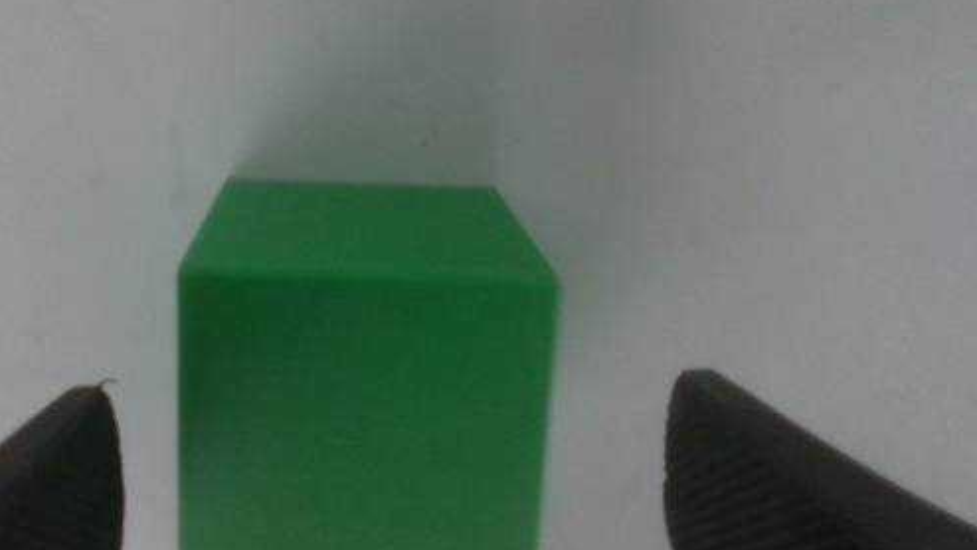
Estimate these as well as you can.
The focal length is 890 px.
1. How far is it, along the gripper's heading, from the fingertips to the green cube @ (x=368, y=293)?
0.8cm
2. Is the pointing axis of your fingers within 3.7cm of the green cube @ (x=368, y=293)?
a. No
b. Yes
b.
